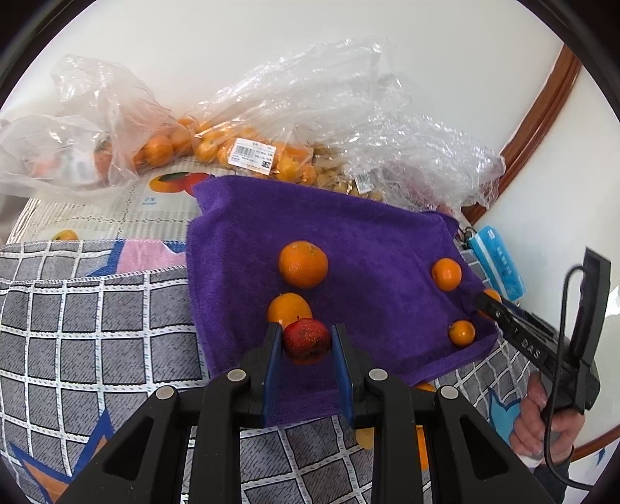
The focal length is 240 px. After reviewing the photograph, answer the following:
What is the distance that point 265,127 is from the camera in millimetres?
254

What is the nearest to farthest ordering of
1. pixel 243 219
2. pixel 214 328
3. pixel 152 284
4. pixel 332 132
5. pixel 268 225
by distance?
1. pixel 214 328
2. pixel 152 284
3. pixel 243 219
4. pixel 268 225
5. pixel 332 132

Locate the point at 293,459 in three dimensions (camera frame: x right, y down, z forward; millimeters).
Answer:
(-7, 126, 122)

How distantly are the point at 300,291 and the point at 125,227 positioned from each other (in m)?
0.175

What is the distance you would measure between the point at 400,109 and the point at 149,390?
44.1cm

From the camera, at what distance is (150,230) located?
0.603ft

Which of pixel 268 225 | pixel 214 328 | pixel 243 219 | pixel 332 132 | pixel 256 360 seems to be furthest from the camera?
pixel 332 132

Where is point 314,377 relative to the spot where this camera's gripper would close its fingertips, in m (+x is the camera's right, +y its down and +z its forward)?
(0.008, 0.043, 0.031)

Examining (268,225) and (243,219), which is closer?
(243,219)

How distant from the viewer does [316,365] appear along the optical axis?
167mm

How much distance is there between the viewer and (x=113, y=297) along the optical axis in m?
0.138

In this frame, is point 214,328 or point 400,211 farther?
point 400,211

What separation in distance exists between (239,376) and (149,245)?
0.530ft

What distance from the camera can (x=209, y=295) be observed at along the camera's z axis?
5.47 inches

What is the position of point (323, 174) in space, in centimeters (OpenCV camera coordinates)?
(2.5, -12.7, 30.2)

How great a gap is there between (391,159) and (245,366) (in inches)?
12.32

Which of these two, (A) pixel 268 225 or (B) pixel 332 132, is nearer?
(A) pixel 268 225

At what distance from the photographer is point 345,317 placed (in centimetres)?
20.4

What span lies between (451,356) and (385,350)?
65 millimetres

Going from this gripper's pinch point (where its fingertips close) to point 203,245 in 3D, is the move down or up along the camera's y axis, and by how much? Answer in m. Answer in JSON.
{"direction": "up", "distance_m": 0.051}

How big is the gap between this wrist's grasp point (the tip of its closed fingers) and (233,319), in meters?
0.044

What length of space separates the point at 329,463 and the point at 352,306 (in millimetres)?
137

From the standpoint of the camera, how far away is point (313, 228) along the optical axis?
25.5 centimetres

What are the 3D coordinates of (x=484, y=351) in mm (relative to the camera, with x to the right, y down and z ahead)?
(222, 102, 220)

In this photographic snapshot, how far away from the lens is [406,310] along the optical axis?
0.236 m

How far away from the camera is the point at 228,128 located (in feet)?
0.810

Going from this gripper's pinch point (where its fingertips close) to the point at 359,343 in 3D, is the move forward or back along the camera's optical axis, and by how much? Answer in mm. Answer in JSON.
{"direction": "forward", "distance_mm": 62}
